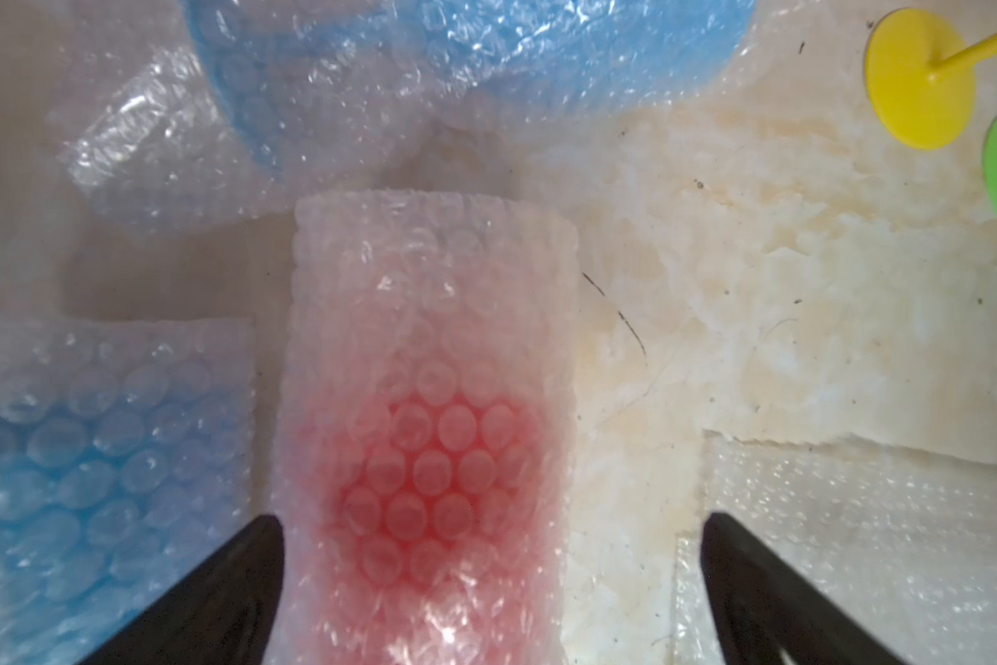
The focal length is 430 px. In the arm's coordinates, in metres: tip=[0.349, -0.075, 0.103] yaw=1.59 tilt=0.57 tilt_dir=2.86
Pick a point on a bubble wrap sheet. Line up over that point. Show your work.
Bubble wrap sheet: at (951, 549)
Where the gripper would land: (484, 523)
Error right in the image ~ 0.271 m
Error up in the image ~ -0.068 m
Image right, in the arm's axes = (cos(yaw), sin(yaw)) = (cos(1.59), sin(1.59)) = (-0.019, 1.000)
Image up, in the arm's axes = (-sin(yaw), cos(yaw)) = (-1.000, -0.019)
Move = error right * image right + error up * image up = 0.271 * (-0.019, 1.000) + (-0.068) * (-1.000, -0.019) = (0.063, 0.272) m
New position = tip + move = (0.349, -0.075) + (0.063, 0.272) = (0.412, 0.197) m
Length of the move = sqrt(0.063**2 + 0.272**2) = 0.279 m
Lined up already (within 0.02 m)? 0.279 >= 0.02, so no
